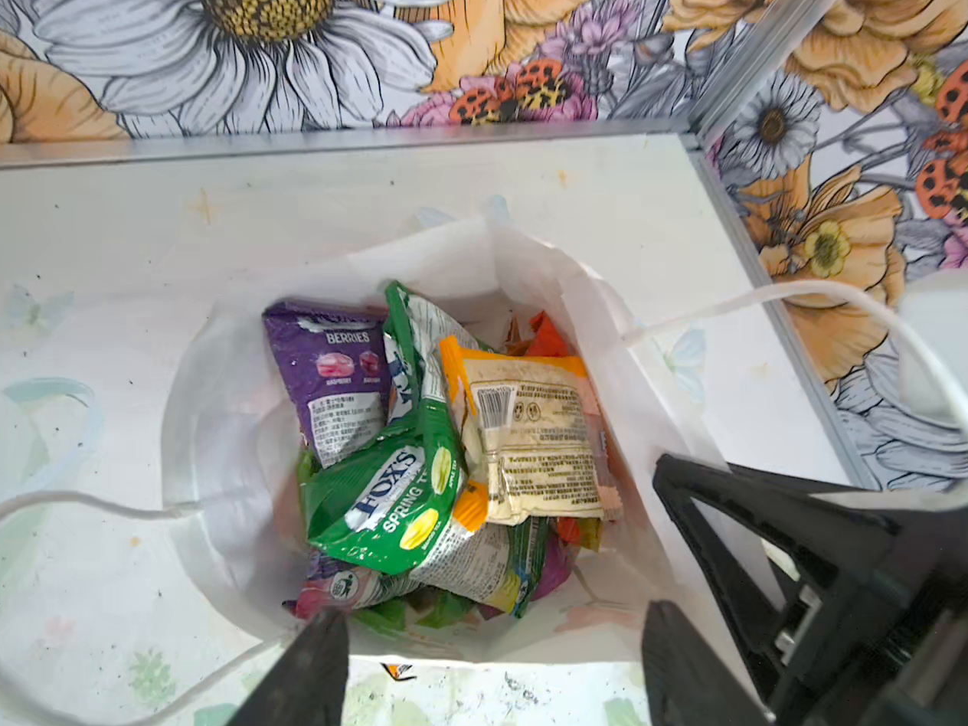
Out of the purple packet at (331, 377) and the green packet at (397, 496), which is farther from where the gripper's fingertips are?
The purple packet.
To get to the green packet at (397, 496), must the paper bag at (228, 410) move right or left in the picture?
Right.
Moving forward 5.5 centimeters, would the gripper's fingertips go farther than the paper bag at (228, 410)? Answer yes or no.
No.
